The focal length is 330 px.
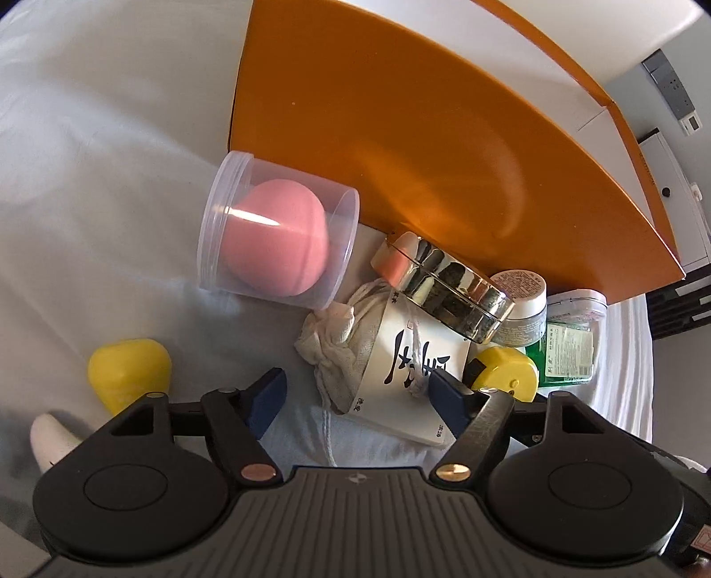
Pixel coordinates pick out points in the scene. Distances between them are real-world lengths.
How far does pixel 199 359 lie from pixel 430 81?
144 mm

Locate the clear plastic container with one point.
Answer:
[278,231]

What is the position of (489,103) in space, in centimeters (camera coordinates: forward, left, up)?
(9.4, -4.6, 6.8)

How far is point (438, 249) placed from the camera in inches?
5.16

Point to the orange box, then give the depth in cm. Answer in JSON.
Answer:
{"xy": [445, 147], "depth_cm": 11.8}

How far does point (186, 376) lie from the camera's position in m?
0.13

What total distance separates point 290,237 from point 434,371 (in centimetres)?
8.1

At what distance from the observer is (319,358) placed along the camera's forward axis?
139 mm

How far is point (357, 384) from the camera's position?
13.4cm

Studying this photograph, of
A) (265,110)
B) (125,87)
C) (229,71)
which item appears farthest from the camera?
(229,71)

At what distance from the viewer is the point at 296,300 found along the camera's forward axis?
0.430ft

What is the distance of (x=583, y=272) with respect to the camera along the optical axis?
0.17 meters

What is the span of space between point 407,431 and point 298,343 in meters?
0.06

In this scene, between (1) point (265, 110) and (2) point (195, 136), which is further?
(2) point (195, 136)

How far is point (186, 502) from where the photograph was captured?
4.7 cm

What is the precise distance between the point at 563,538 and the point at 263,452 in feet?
0.21

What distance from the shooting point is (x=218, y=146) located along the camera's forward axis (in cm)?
16.2

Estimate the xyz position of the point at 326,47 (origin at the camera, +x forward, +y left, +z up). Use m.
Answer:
(0.086, 0.010, 0.084)

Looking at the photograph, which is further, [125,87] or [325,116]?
[125,87]

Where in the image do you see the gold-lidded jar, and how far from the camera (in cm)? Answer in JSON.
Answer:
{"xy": [449, 285], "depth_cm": 13.4}
